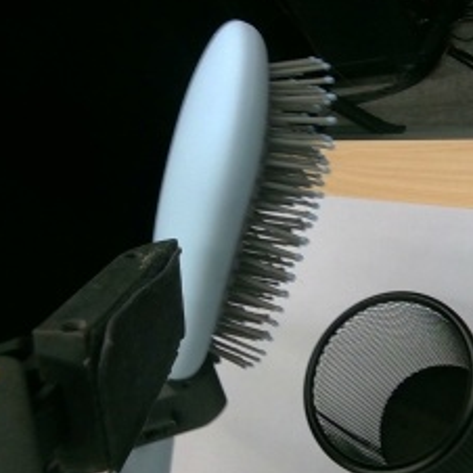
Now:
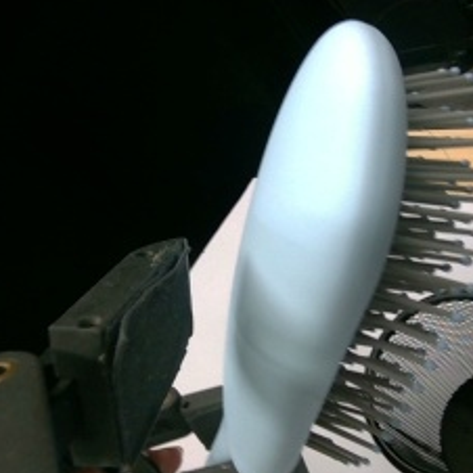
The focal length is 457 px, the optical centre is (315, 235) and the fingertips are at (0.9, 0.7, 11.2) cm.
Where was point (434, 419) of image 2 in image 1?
[374, 416]
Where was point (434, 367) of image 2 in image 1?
[374, 366]
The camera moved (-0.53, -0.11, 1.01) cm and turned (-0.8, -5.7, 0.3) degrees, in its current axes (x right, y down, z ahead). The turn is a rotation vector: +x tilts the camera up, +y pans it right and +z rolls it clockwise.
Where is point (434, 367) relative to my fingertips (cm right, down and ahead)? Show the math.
Same point in image 1: (374, 366)
Lens distortion: small
Without the rotation = (374, 366) rotated by (0.8, 5.7, -0.3) degrees = (421, 361)
Shift in x = 421 − 434 = -13 px
Pixels from centre = 421 − 315 = 106 px
Depth = (focal length × move right − pixels from centre × move ahead) / shift = (457 × (-0.53) − 106 × 1.01) / (-13) = (-242.21 − 107.06) / (-13) = -349.27 / (-13) = 26.9 cm
Right of the camera = (x − centre x) × depth / focal length = (434 − 315) × 26.9 / 457 = 7.0 cm
Down from the camera = (y − centre y) × depth / focal length = (367 − 235) × 26.9 / 457 = 7.8 cm
From the fingertips = (right, down, depth) − fingertips = (7.0, 7.8, 26.9) − (0.9, 0.7, 11.2) = (6.1, 7.1, 15.7) cm
Is that point where the fingertips would close? no
